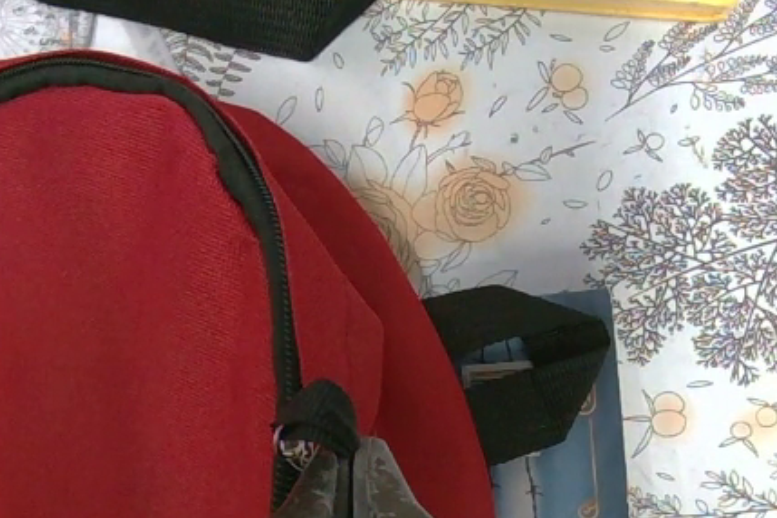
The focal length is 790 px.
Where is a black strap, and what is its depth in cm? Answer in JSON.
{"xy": [527, 404], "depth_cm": 22.5}
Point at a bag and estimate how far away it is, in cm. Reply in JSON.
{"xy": [0, 310], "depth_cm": 23.9}
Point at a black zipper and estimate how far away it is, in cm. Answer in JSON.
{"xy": [47, 71], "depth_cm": 22.4}
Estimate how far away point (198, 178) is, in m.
0.195
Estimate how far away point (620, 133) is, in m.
0.262
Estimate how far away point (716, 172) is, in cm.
25.5
